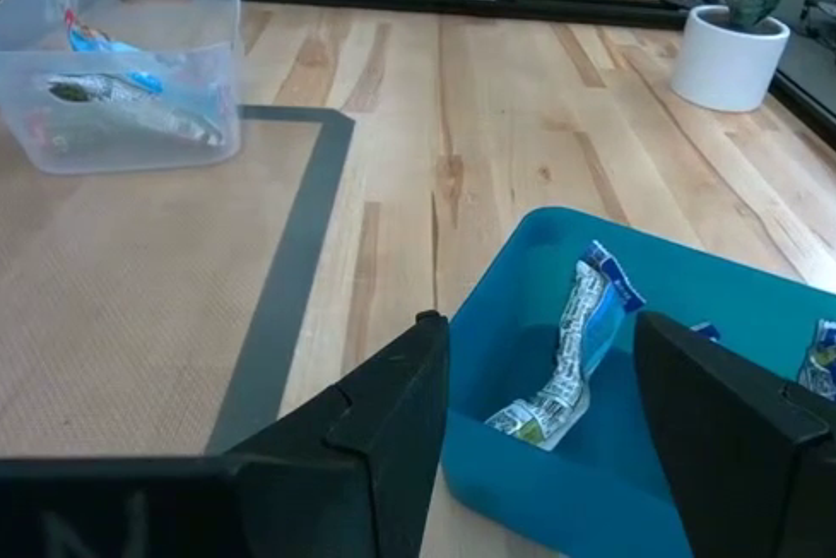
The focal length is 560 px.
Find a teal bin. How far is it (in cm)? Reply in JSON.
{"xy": [578, 497], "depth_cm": 17.5}
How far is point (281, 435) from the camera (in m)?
0.062
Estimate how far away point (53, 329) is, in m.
0.260
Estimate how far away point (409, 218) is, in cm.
35.7
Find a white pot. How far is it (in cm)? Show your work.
Location: (727, 64)
Edges: (681, 48), (774, 71)
Size in pixels = sqrt((774 - 681)^2 + (71 - 48)^2) = 96 px
Actual size ≈ 8.9 cm
Distance = focal length * actual size / size in pixels = 560 * 8.9 / 96 = 51.9 cm
